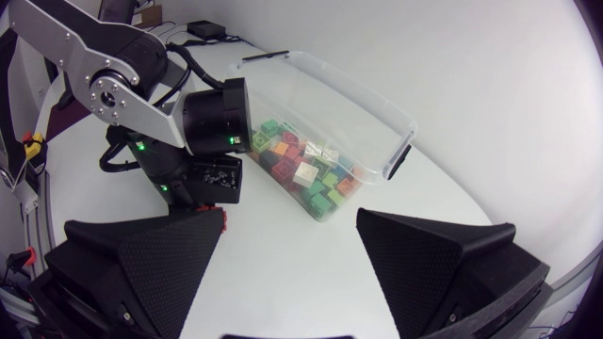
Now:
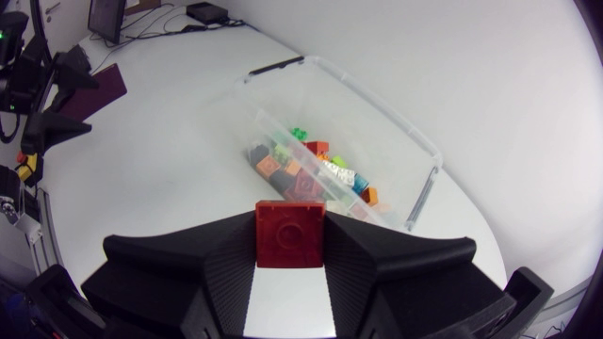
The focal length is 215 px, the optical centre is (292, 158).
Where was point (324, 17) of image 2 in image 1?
[311, 28]
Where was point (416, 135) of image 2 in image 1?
[391, 108]
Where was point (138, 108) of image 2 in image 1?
hidden
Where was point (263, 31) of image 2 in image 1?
[257, 46]
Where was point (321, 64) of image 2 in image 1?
[304, 57]
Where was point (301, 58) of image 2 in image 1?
[287, 52]
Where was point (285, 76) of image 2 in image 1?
[272, 66]
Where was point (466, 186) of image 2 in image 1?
[457, 176]
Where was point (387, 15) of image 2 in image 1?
[366, 21]
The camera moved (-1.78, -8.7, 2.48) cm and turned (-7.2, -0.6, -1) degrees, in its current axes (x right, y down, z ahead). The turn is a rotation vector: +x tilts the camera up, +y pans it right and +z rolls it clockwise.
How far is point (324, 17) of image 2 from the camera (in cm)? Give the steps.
Match in image 1: (311, 28)
Lens distortion: too large to triangulate
Depth by eye ≈ 55.5 cm
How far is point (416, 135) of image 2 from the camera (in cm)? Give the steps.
Match in image 1: (391, 108)
Lens distortion: too large to triangulate
Depth by eye ≈ 29.0 cm
